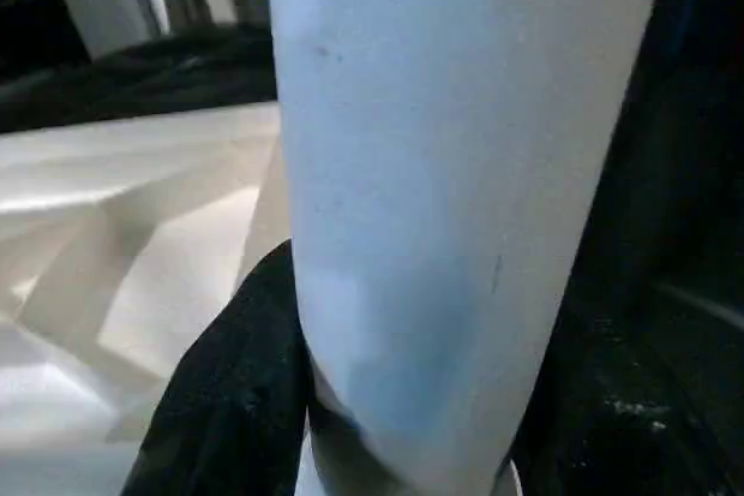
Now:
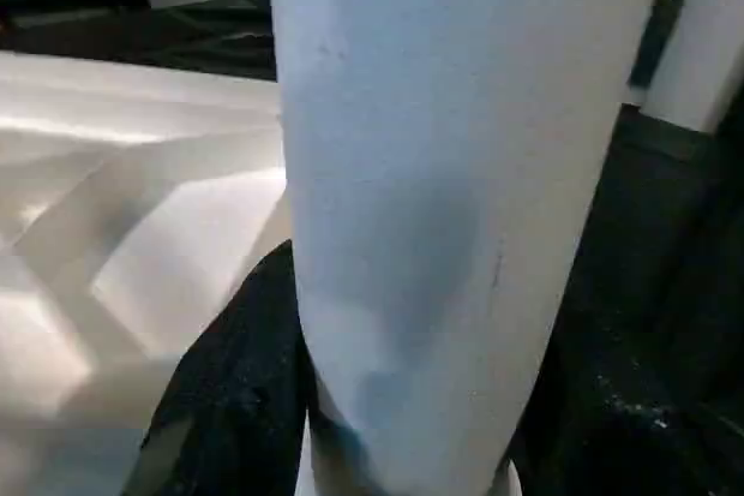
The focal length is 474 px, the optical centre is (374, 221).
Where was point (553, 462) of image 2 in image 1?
on the gripper
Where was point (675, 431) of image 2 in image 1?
on the gripper
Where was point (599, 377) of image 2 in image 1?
on the gripper
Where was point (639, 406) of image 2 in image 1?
on the gripper
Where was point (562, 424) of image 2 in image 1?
on the gripper
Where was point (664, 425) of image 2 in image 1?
on the gripper
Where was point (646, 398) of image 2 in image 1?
on the gripper
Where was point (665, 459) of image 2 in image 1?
on the gripper
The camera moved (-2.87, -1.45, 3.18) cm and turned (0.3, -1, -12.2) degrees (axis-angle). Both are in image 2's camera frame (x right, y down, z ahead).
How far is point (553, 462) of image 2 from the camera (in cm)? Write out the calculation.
Same point in image 1: it moves with the camera, so can't triangulate
Estimated depth ≈ 7.0 cm
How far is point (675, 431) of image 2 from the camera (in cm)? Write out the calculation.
Same point in image 1: it moves with the camera, so can't triangulate
Estimated depth ≈ 5.6 cm
